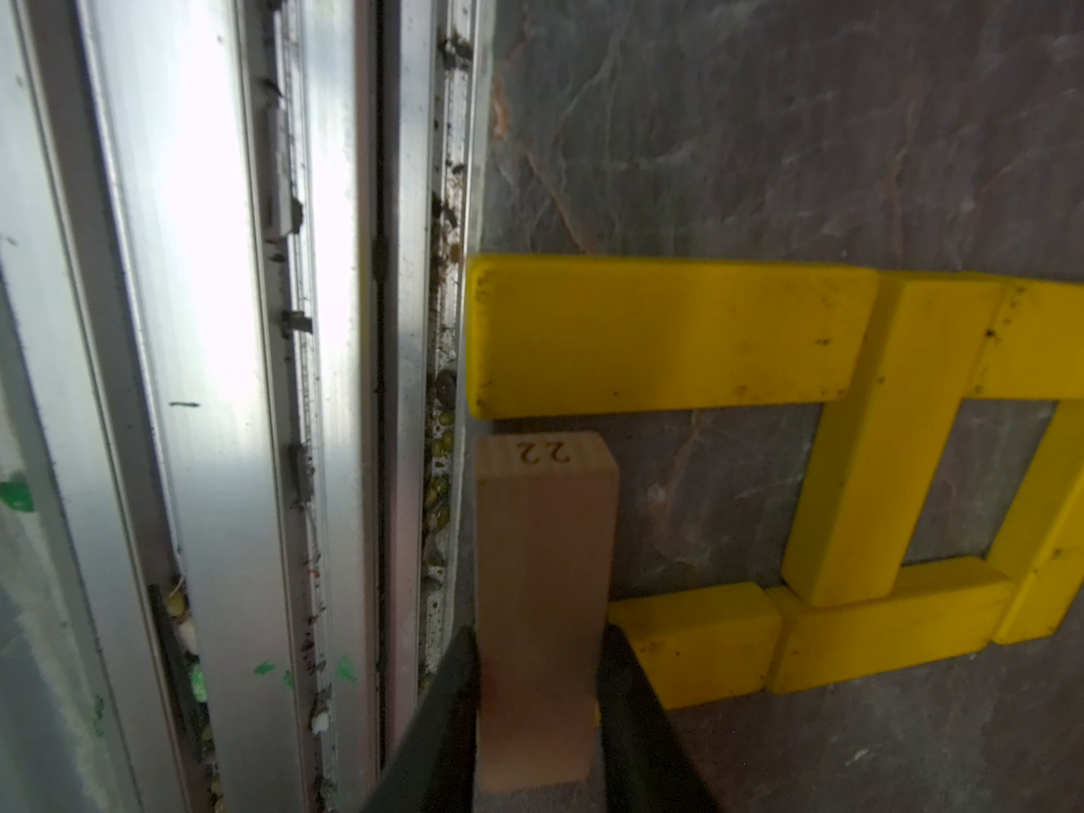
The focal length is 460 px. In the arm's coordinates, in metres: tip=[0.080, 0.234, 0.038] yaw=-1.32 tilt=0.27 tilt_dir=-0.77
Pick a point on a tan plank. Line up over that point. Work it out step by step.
Tan plank: pixel (543, 563)
Where the gripper would land: (535, 658)
Offset right in the picture ~ 0.000 m
Offset up in the picture ~ 0.026 m
Picture right, in the arm's axes = (cos(yaw), sin(yaw)) = (cos(-1.32), sin(-1.32)) = (0.248, -0.969)
Picture up, in the arm's axes = (-sin(yaw), cos(yaw)) = (0.969, 0.248)
Move = offset right * picture right + offset up * picture up = 0.000 * (0.248, -0.969) + 0.026 * (0.969, 0.248) = (0.025, 0.006) m
Target = tip + move = (0.080, 0.234) + (0.025, 0.006) = (0.105, 0.240) m
Distance to move = sqrt(0.025**2 + 0.006**2) = 0.026 m
Lined up before the move (within 0.02 m)? 0.026 >= 0.02, so no
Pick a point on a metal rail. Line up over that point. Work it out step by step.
Metal rail: pixel (340, 353)
Where the gripper would land: (535, 658)
Offset right in the picture ~ -0.036 m
Offset up in the picture ~ 0.056 m
Picture right, in the arm's axes = (cos(yaw), sin(yaw)) = (cos(-1.32), sin(-1.32)) = (0.248, -0.969)
Picture up, in the arm's axes = (-sin(yaw), cos(yaw)) = (0.969, 0.248)
Move = offset right * picture right + offset up * picture up = -0.036 * (0.248, -0.969) + 0.056 * (0.969, 0.248) = (0.045, 0.049) m
Target = tip + move = (0.080, 0.234) + (0.045, 0.049) = (0.125, 0.283) m
Distance to move = sqrt(0.045**2 + 0.049**2) = 0.067 m
Lined up before the move (within 0.02 m)? 0.067 >= 0.02, so no
